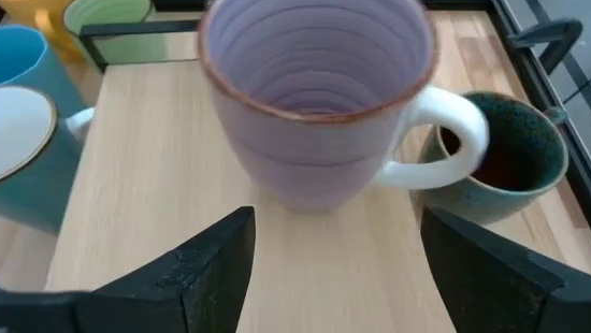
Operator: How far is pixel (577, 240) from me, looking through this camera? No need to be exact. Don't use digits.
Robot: thirteen inches
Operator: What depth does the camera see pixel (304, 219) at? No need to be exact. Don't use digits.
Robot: eight inches
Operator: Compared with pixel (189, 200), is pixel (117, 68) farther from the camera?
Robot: yes
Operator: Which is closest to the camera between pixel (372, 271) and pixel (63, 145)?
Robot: pixel (372, 271)
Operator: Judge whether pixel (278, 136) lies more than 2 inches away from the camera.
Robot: yes
